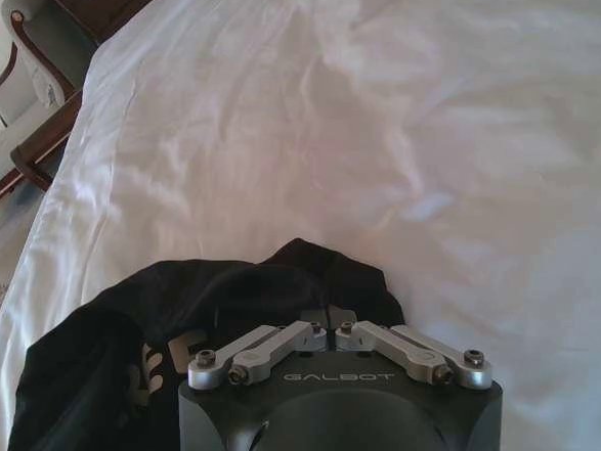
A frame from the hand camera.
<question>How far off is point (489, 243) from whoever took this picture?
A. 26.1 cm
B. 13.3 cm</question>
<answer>A. 26.1 cm</answer>
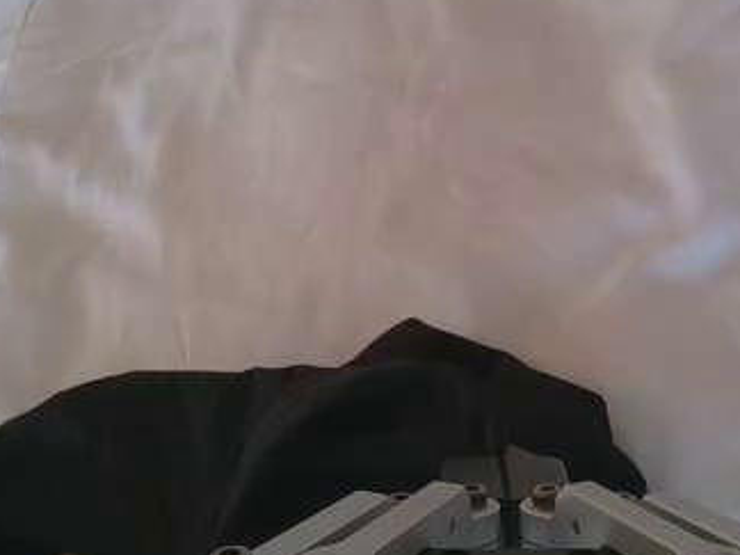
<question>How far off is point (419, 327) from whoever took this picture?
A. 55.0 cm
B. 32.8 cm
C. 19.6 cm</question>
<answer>B. 32.8 cm</answer>
